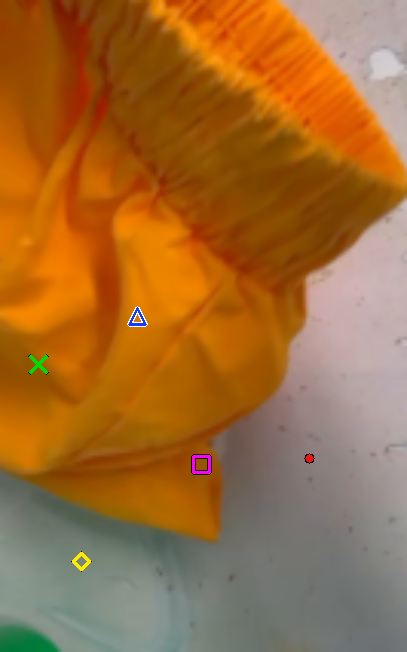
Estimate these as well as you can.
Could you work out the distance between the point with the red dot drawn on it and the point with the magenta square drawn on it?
0.053 m

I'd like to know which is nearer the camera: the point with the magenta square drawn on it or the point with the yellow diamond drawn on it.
The point with the magenta square drawn on it

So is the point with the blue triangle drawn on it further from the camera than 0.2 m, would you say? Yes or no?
No

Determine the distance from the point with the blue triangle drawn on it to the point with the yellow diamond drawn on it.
0.170 m

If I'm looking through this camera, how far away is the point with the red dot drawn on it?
0.249 m

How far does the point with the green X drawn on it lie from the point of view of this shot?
0.187 m

